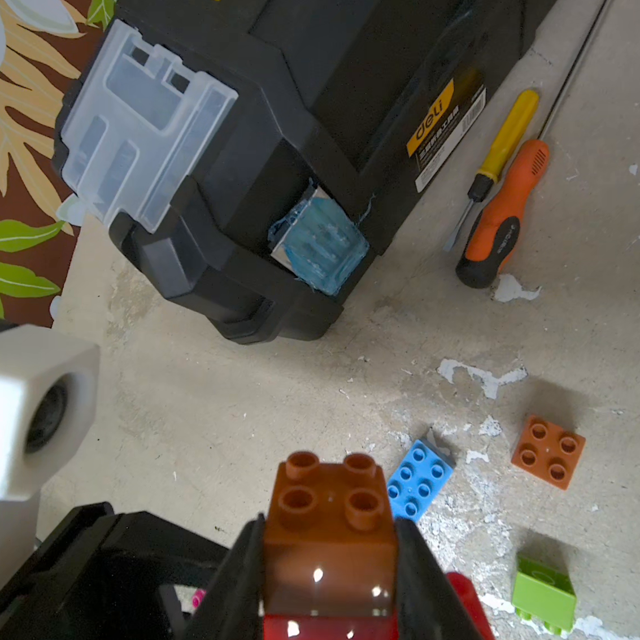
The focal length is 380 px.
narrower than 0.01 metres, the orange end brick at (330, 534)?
no
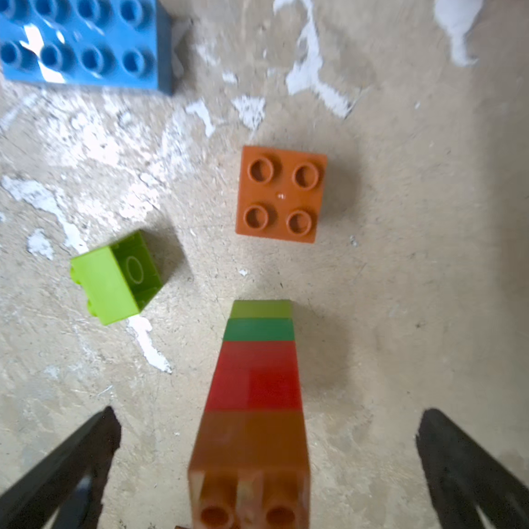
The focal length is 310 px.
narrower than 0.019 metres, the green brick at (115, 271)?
no
